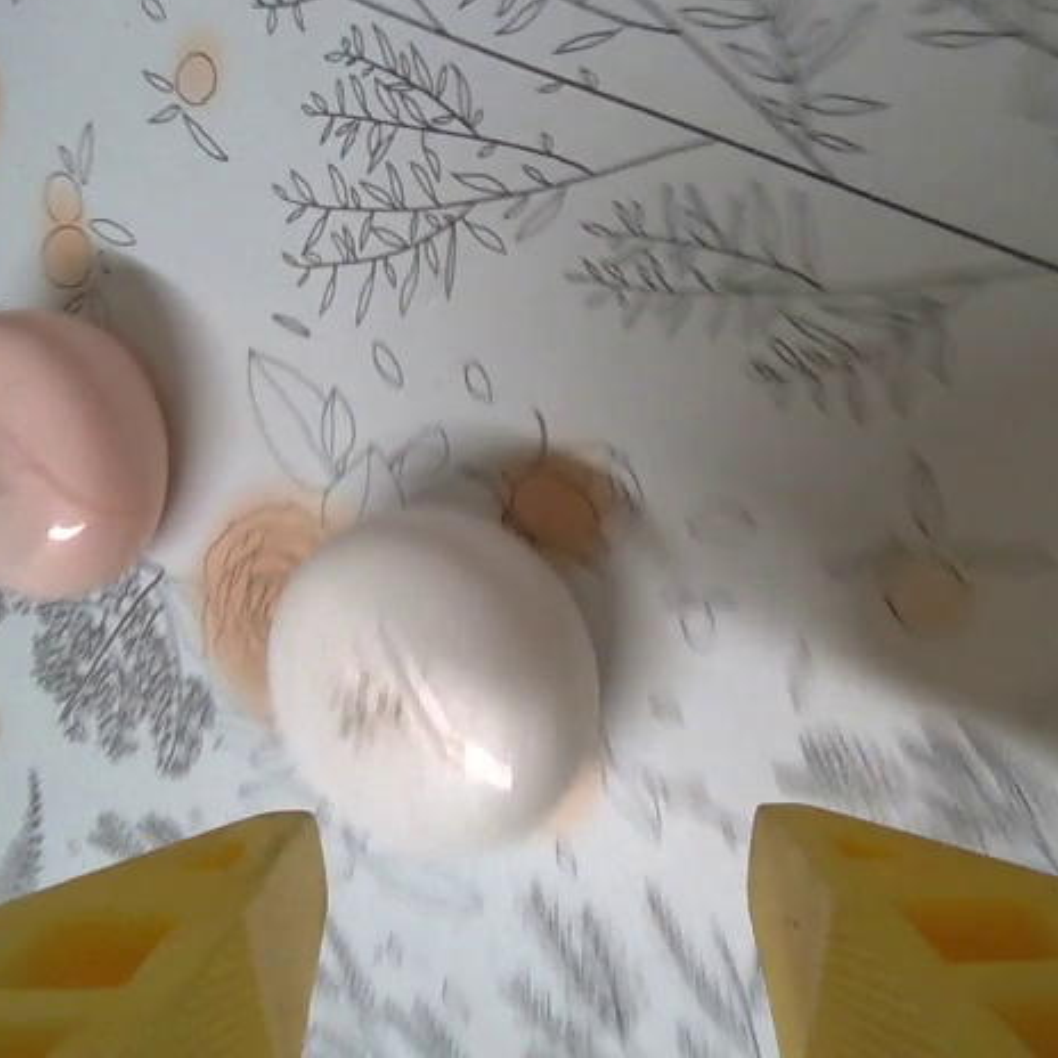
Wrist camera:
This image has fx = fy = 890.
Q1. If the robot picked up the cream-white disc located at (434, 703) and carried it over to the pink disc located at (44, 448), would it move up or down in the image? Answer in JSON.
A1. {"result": "up"}

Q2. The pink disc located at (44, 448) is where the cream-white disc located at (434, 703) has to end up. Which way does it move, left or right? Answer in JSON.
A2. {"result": "left"}

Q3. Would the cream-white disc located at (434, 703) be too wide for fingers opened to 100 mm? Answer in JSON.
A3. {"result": false}

